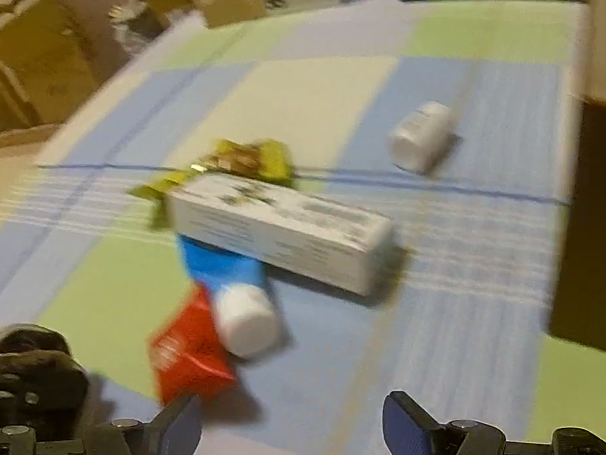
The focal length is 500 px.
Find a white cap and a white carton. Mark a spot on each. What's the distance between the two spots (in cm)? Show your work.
White cap: pixel (246, 319), depth: about 22.3 cm
White carton: pixel (327, 241), depth: about 23.2 cm
Offset in the image plane: about 5.2 cm
Depth offset = 23.2 - 22.3 = 0.9 cm
Distance = sqrt(offset in the image plane^2 + depth offset^2) = sqrt(5.2^2 + 0.9^2) = 5.3 cm
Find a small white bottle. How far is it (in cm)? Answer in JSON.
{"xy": [423, 134], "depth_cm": 28.4}
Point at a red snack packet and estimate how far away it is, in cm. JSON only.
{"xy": [187, 355], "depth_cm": 21.3}
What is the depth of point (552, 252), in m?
0.23
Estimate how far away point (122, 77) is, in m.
0.55
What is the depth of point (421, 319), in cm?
23.1
